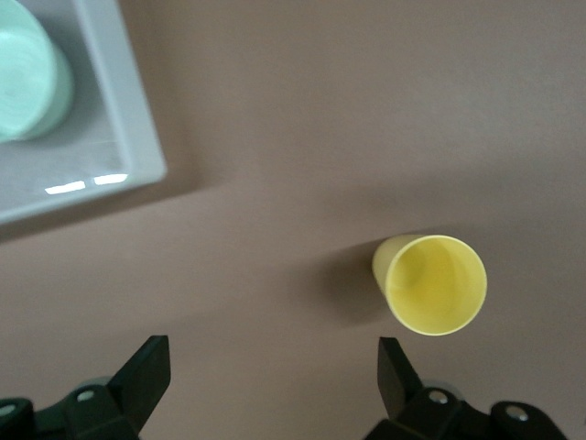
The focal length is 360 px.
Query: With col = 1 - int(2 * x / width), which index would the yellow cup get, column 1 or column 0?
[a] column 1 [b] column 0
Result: [b]
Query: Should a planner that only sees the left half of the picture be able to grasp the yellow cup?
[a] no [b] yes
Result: [a]
